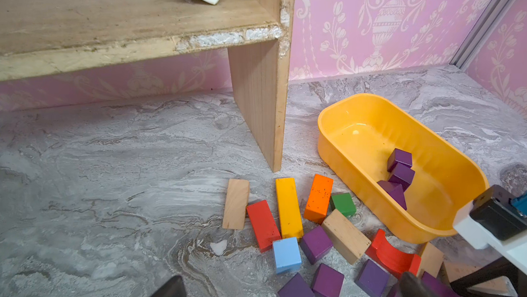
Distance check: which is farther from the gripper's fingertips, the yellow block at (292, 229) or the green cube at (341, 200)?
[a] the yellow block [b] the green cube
[b]
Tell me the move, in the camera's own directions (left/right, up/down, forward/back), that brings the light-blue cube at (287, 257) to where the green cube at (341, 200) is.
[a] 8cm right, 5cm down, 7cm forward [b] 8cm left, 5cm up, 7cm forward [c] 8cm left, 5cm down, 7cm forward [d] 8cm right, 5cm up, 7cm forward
[d]
